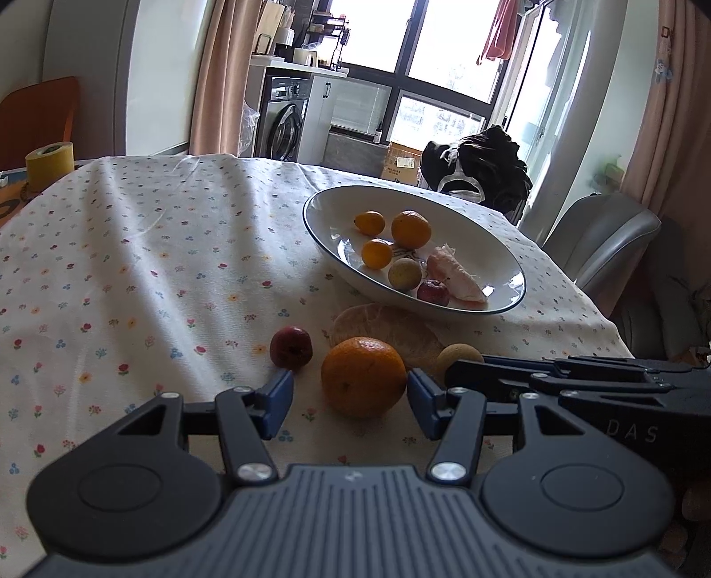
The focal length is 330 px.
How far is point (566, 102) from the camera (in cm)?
106.7
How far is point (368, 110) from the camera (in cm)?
255.1
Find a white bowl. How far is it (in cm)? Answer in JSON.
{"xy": [310, 224], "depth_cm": 25.5}
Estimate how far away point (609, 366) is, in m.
0.14
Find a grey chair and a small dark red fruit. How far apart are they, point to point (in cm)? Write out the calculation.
Grey chair: at (599, 239), depth ≈ 90.2 cm
Small dark red fruit: at (291, 347), depth ≈ 17.9 cm
Difference across the image ≈ 92.4 cm
Depth difference = 90.2 - 17.9 = 72.3 cm
Straight-line distance = sqrt(difference across the image^2 + depth difference^2) = sqrt(92.4^2 + 72.3^2) = 117.3 cm
